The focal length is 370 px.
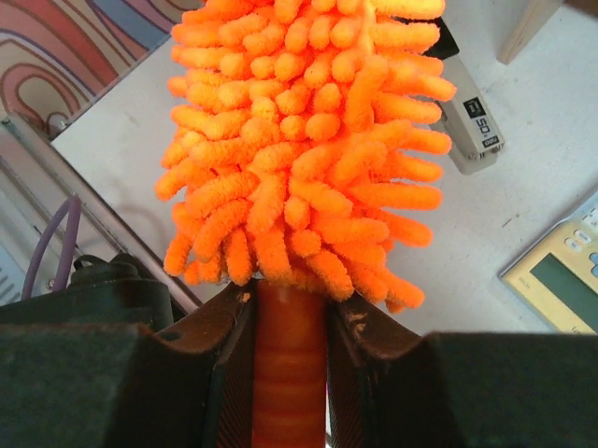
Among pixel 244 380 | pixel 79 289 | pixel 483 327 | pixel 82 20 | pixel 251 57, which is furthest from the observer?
pixel 82 20

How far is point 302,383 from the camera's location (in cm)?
10.5

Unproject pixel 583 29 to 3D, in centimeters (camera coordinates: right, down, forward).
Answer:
(26.7, -18.6, 34.5)

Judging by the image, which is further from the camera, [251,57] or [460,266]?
[460,266]

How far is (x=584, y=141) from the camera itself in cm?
31.1

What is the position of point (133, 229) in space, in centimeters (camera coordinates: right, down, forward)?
(-14.9, 0.1, 33.3)

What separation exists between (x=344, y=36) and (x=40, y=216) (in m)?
0.357

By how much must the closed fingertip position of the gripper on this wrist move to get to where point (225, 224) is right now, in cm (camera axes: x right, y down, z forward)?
(-1.9, -1.8, -4.3)

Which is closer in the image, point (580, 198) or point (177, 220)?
point (177, 220)

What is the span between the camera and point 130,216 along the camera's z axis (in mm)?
337

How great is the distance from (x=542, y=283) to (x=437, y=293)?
72 mm

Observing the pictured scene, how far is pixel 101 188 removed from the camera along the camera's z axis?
0.349 m

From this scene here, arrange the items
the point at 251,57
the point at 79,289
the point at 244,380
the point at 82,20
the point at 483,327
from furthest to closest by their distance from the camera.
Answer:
the point at 82,20 > the point at 483,327 > the point at 79,289 > the point at 251,57 > the point at 244,380

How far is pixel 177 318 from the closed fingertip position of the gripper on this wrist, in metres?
0.187

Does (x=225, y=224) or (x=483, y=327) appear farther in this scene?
(x=483, y=327)

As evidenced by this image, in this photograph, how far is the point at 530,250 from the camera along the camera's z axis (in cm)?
28.0

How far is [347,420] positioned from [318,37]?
3.79 inches

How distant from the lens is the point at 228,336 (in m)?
0.077

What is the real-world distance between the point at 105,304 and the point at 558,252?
0.299m

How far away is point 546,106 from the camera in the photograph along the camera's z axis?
324 millimetres

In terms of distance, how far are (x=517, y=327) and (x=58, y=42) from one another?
49.9cm

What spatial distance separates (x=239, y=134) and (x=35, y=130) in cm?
38.7

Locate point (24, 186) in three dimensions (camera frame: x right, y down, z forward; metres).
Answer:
(-0.268, -0.041, 0.360)

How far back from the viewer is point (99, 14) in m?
0.390

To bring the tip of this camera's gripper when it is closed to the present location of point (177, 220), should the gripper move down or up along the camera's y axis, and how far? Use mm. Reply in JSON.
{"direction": "up", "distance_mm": 20}

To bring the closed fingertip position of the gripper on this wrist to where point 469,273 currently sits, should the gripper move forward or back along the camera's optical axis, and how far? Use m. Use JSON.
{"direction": "forward", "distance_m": 0.138}

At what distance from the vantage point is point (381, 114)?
111mm
